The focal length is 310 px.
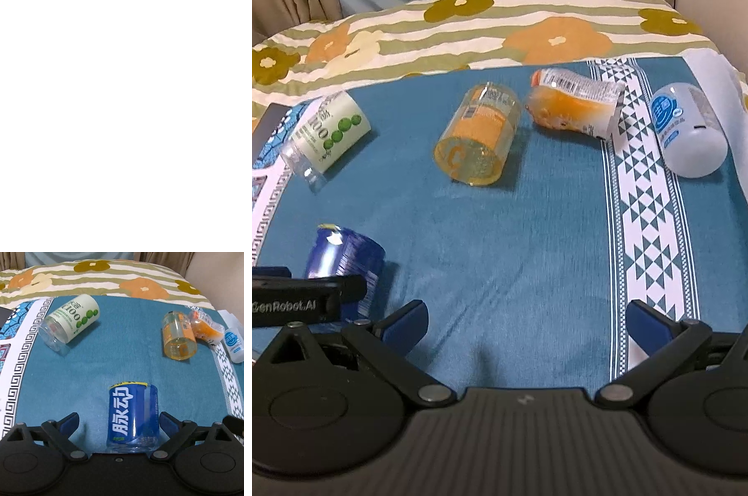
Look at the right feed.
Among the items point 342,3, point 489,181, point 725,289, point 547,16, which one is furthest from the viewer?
point 342,3

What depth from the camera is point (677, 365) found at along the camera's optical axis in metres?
0.063

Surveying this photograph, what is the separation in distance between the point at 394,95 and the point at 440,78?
6.9 cm

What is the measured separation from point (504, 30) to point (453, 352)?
33.73 inches

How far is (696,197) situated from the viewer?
0.764 feet

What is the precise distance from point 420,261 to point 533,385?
0.441 ft

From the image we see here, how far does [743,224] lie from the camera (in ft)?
0.680

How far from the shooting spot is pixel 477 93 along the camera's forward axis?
0.810 ft

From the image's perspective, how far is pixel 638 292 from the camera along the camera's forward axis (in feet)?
0.697

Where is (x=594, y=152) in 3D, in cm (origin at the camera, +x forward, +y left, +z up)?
(27.1, -8.8, 8.9)

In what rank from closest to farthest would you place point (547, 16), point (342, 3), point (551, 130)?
point (551, 130) < point (547, 16) < point (342, 3)

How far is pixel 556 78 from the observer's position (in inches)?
9.54

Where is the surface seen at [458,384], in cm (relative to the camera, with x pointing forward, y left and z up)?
(20.8, 3.1, -9.9)

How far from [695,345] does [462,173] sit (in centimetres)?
23.2

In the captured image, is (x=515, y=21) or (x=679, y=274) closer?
(x=679, y=274)

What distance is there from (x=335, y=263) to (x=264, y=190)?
0.285m

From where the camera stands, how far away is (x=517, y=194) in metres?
0.267

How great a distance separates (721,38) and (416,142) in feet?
3.514

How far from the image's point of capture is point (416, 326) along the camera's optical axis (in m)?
0.123

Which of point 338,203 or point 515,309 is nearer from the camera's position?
point 515,309

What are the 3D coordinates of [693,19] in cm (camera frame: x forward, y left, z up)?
(77.4, -73.9, 89.0)

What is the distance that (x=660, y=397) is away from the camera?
52 millimetres
